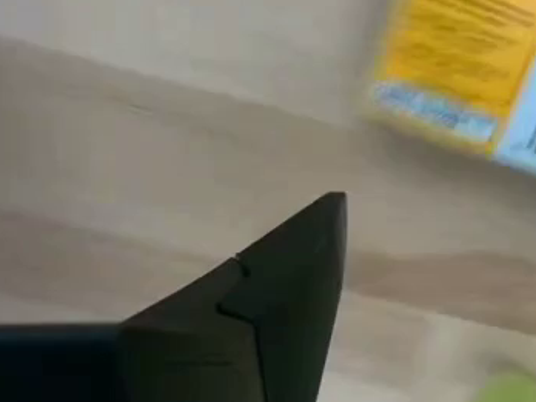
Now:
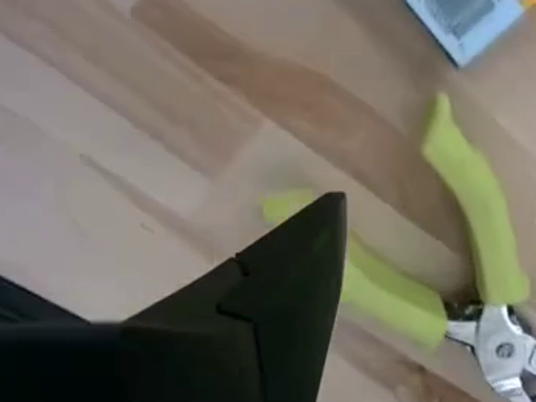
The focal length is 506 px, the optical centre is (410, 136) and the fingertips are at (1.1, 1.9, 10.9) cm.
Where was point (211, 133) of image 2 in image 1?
[383, 345]
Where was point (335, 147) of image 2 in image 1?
[519, 314]
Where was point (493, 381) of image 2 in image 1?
out of view
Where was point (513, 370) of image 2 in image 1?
out of view
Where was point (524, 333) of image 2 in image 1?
out of view
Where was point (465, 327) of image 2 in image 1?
out of view
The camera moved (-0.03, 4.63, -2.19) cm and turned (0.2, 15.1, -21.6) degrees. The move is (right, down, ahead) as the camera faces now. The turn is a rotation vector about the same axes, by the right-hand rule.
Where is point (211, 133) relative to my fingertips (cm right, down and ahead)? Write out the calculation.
Match in image 1: (383, 345)
Lens distortion: small
Without the rotation = (383, 345) rotated by (-0.2, -15.1, 21.6) degrees = (164, 310)
Parallax in y = 310 - 133 = 177 px
Pixels from centre = 310 - 136 = 174 px
Depth = (focal length * move down - pixels from centre * move ahead) / parallax = (506 * 4.63 - 174 * (-2.19)) / 177 = (2342.78 - (-381.06)) / 177 = 2723.84 / 177 = 15.4 cm
Right of the camera = (x - centre x) * depth / focal length = (211 - 410) * 15.4 / 506 = -6.1 cm
Down from the camera = (y - centre y) * depth / focal length = (133 - 136) * 15.4 / 506 = -0.1 cm
Offset = (right, down, depth) - fingertips = (-6.1, -0.1, 15.4) - (1.1, 1.9, 10.9) = (-7.2, -2.0, 4.5) cm
Would the fingertips close on that exact spot? no
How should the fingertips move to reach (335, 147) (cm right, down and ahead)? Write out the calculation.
Match in image 1: (519, 314)
Lens distortion: small
Without the rotation = (519, 314) rotated by (-0.2, -15.1, 21.6) degrees = (314, 318)
Parallax in y = 318 - 147 = 171 px
Pixels from centre = 318 - 136 = 182 px
Depth = (focal length * move down - pixels from centre * move ahead) / parallax = (506 * 4.63 - 182 * (-2.19)) / 171 = (2342.78 - (-398.58)) / 171 = 2741.36 / 171 = 16.0 cm
Right of the camera = (x - centre x) * depth / focal length = (335 - 410) * 16.0 / 506 = -2.4 cm
Down from the camera = (y - centre y) * depth / focal length = (147 - 136) * 16.0 / 506 = 0.3 cm
Offset = (right, down, depth) - fingertips = (-2.4, 0.3, 16.0) - (1.1, 1.9, 10.9) = (-3.5, -1.6, 5.1) cm
Would the fingertips close on that exact spot? no
